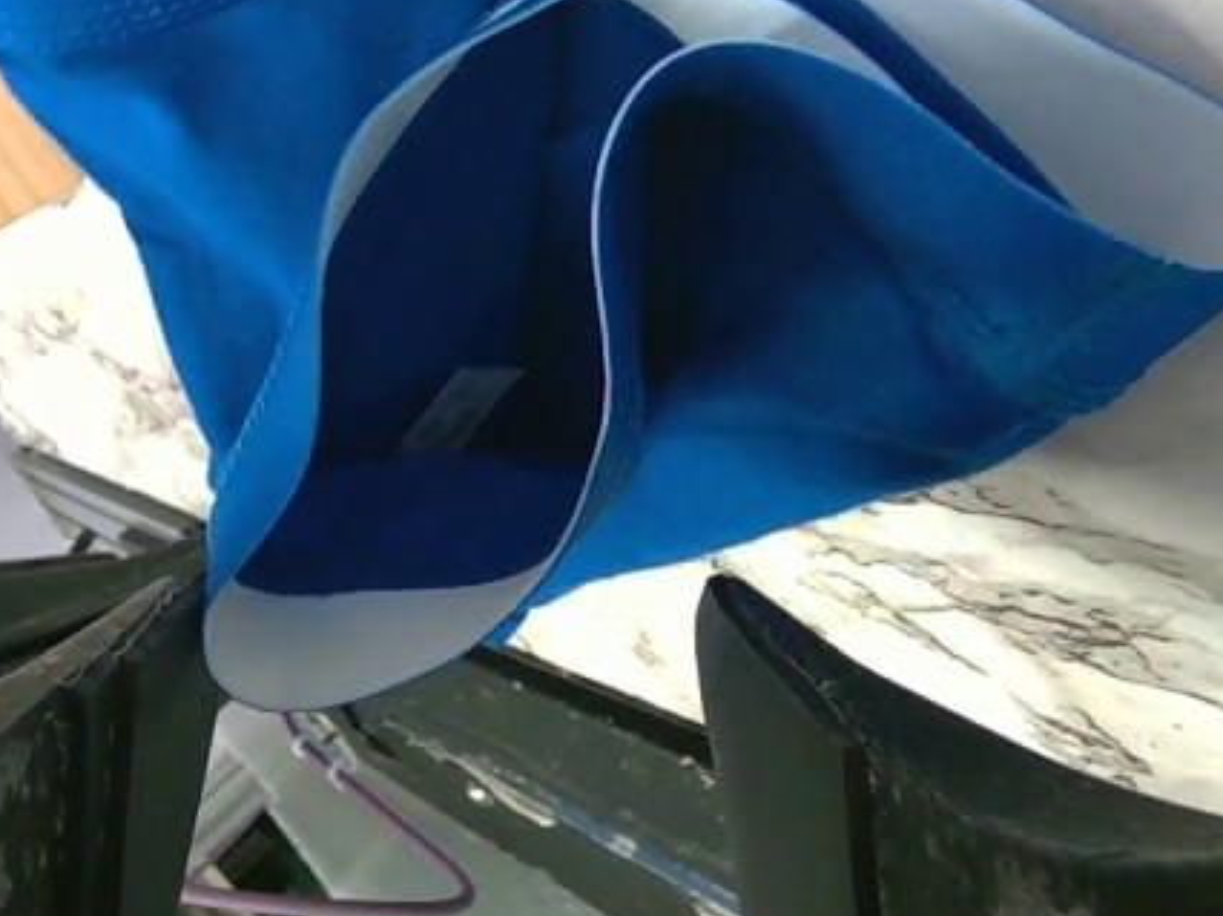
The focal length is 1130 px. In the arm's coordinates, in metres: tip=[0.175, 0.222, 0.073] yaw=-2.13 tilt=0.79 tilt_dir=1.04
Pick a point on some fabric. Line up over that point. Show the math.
Fabric: at (687, 277)
Going straight down, the gripper lands at: (501, 566)
Error right in the image: about -0.004 m
Error up in the image: about 0.025 m
Image right, in the arm's axes = (cos(yaw), sin(yaw)) = (cos(-2.13), sin(-2.13)) = (-0.531, -0.848)
Image up, in the arm's axes = (-sin(yaw), cos(yaw)) = (0.848, -0.531)
Move = error right * image right + error up * image up = -0.004 * (-0.531, -0.848) + 0.025 * (0.848, -0.531) = (0.023, -0.010) m
Target = tip + move = (0.175, 0.222) + (0.023, -0.010) = (0.198, 0.212) m
Distance to move = sqrt(0.023^2 + (-0.010)^2) = 0.025 m
Lined up before the move (within 0.02 m)? 0.025 >= 0.02, so no
